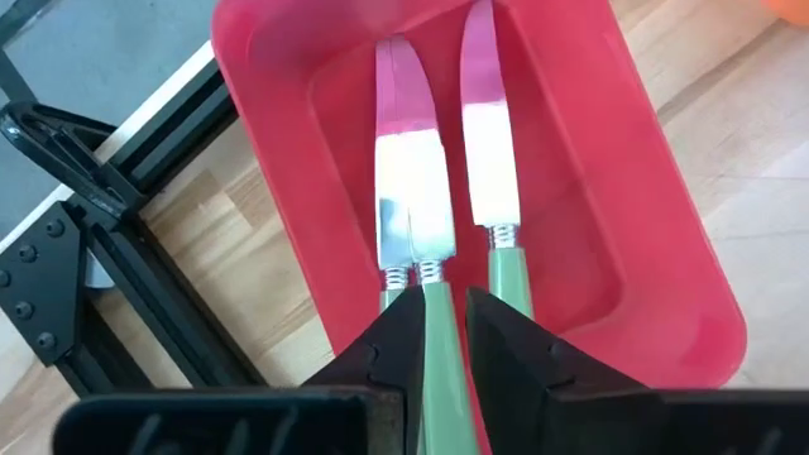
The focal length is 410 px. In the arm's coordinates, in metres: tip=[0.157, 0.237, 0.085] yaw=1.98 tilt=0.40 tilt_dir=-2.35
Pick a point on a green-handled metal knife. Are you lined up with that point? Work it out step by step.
Green-handled metal knife: pixel (427, 240)
Spot straight below the gripper: (453, 286)
Gap right in the image ≈ -0.010 m
Gap up in the image ≈ 0.017 m
Image right, in the arm's axes = (cos(yaw), sin(yaw)) = (cos(1.98), sin(1.98)) = (-0.398, 0.917)
Image up, in the arm's axes = (-sin(yaw), cos(yaw)) = (-0.917, -0.398)
Move = gap right * image right + gap up * image up = -0.010 * (-0.398, 0.917) + 0.017 * (-0.917, -0.398) = (-0.012, -0.016) m
Target = tip + move = (0.157, 0.237) + (-0.012, -0.016) = (0.145, 0.221) m
Distance to move = sqrt((-0.012)^2 + (-0.016)^2) = 0.02000 m
Lined up (within 0.02 m)? 0.02000 >= 0.02, so no
